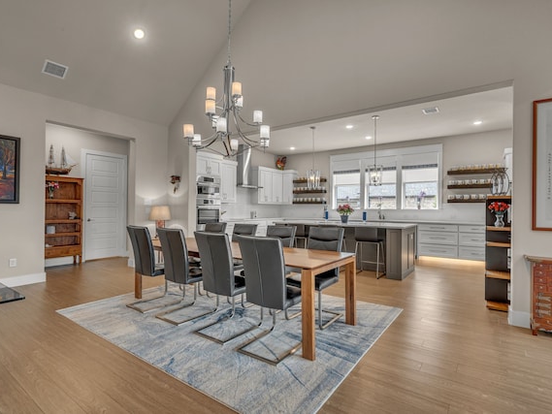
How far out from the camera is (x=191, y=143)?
364 cm

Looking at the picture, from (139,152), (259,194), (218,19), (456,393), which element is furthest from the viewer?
(259,194)

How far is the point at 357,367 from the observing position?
89.0 inches

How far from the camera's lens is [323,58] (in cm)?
443

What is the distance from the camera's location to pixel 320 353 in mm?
2473

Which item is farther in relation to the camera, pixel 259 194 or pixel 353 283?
pixel 259 194

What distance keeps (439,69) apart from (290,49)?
2.09 m

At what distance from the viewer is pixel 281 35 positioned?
181 inches

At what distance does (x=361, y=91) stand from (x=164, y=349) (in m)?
4.00

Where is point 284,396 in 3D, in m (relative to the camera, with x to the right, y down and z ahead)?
(0.05, 1.18, 1.93)

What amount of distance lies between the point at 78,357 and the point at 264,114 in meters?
4.35

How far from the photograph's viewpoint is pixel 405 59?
3.87 metres

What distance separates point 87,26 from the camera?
14.2 feet

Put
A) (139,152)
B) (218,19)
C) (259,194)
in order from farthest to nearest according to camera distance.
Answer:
1. (259,194)
2. (139,152)
3. (218,19)

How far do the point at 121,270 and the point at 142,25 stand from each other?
4024mm

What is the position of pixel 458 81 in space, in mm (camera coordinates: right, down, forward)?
(2181, -1496, 3673)

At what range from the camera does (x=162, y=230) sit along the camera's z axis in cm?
333

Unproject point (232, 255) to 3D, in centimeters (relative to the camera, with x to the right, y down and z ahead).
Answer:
(-40, 45, 289)

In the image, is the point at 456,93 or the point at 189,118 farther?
the point at 189,118

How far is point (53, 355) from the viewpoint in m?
2.45

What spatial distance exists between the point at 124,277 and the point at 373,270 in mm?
4239

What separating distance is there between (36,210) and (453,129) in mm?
7727

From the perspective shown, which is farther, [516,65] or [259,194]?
[259,194]
